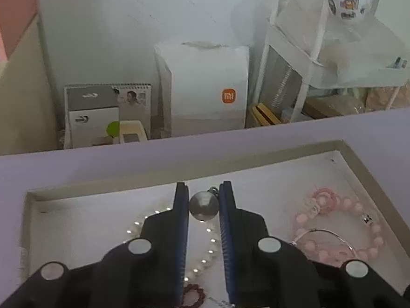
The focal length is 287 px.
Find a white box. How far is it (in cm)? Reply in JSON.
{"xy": [205, 92], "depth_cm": 75.1}
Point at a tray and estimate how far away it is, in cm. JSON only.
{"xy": [28, 228], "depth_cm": 17.4}
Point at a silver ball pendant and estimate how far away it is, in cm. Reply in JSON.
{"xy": [204, 207], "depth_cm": 12.4}
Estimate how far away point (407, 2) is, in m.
0.847
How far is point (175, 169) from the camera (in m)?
0.231
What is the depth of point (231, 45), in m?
0.794
